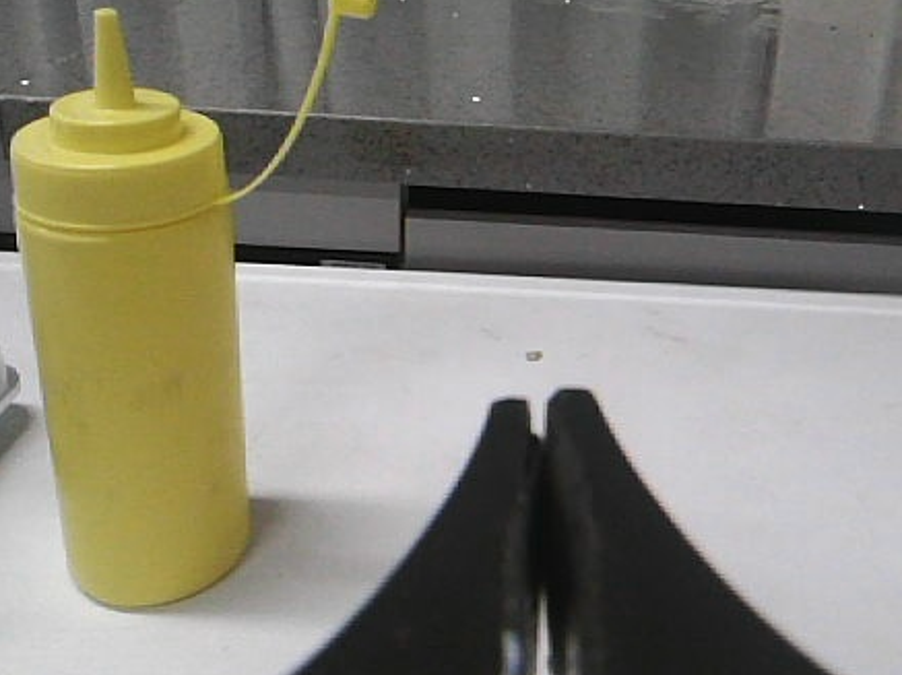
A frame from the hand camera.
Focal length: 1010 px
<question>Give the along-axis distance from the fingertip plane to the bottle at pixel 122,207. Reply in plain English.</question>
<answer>Measured along the approach axis, the fingertips are short of the bottle at pixel 122,207 by 17.7 cm.</answer>
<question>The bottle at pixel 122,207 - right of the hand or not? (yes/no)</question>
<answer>No.</answer>
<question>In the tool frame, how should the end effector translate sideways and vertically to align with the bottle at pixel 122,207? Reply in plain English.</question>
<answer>The sideways and vertical offset from the gripper's axis to the bottle at pixel 122,207 is 12.4 cm to the left and 3.6 cm down.</answer>
